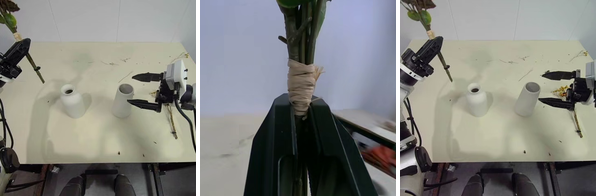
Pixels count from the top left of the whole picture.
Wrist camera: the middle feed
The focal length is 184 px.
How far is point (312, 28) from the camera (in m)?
0.07
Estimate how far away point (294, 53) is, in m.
0.08
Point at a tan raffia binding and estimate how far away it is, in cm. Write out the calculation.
Pixel: (302, 85)
Endpoints: (287, 84), (313, 92)
Apparent size = √((313 - 287)² + (92 - 84)²) = 27 px
Actual size ≈ 1.2 cm
Depth = focal length · actual size / apparent size = 184 · 1.2 / 27 = 8.2 cm
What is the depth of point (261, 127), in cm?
6.9
